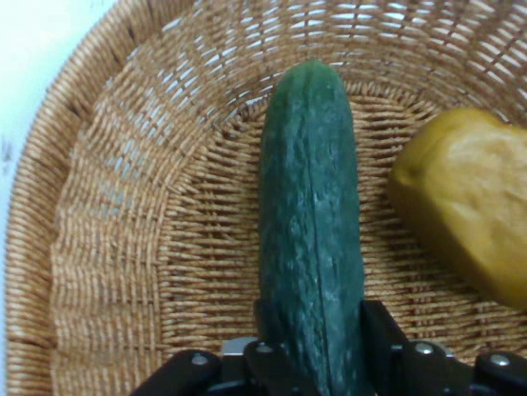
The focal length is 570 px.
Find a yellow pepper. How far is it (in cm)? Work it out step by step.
Position in the image: (458, 178)
Edge pixels: (457, 108), (457, 271)
Span in pixels = 271 - 108 = 163 px
Physical span: about 6.6 cm
Depth = focal length * physical span / span in pixels = 570 * 6.6 / 163 = 23.1 cm
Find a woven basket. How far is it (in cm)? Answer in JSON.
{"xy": [132, 237], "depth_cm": 27.3}
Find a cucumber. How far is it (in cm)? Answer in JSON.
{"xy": [312, 270], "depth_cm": 16.6}
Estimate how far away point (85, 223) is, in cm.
25.4
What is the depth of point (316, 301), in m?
0.163
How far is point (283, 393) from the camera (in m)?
0.113
